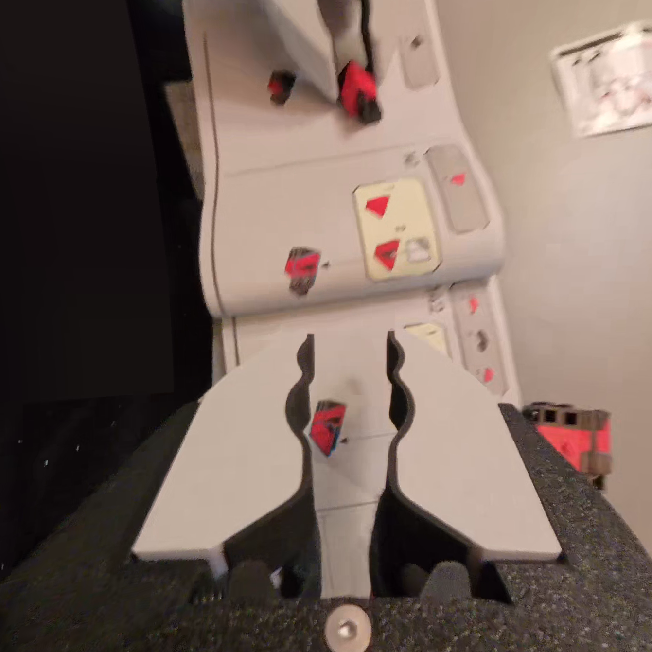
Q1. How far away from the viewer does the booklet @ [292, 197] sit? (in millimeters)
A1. 180 mm

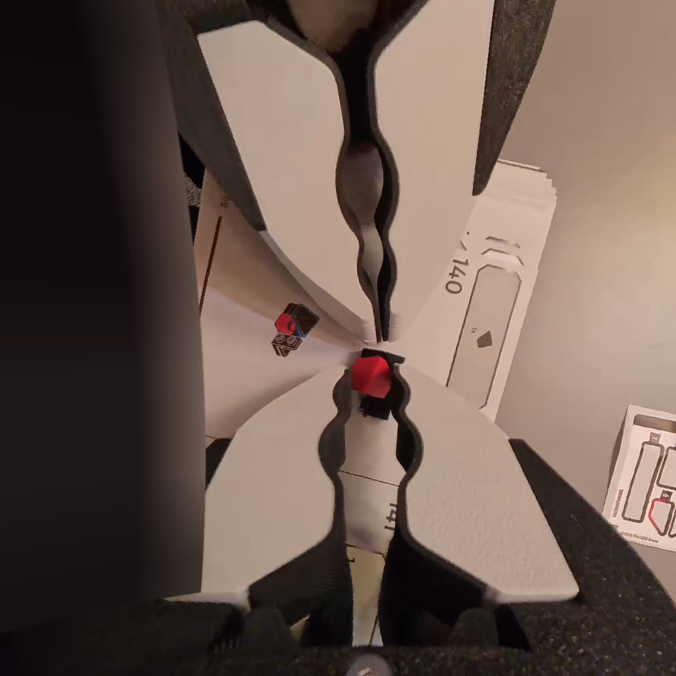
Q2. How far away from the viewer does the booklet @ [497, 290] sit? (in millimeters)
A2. 158 mm

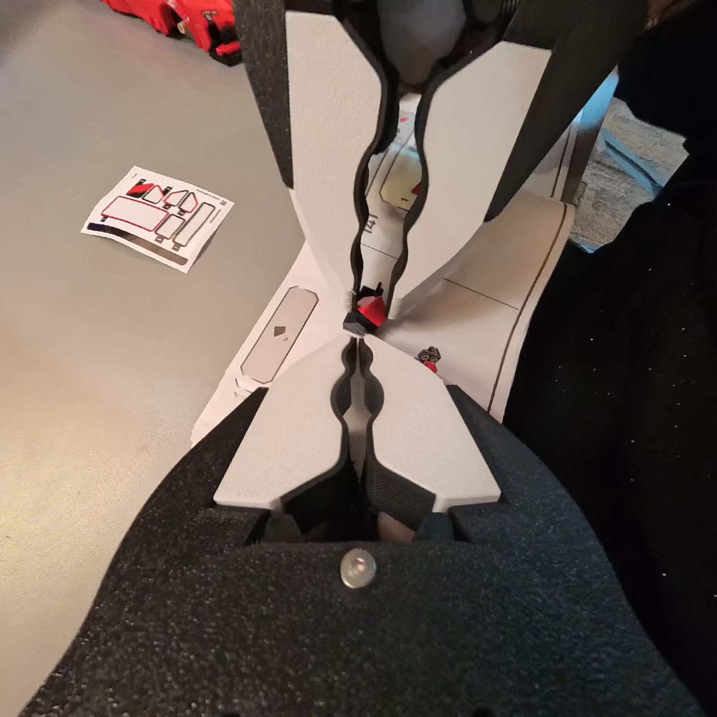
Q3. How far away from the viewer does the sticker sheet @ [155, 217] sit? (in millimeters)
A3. 169 mm

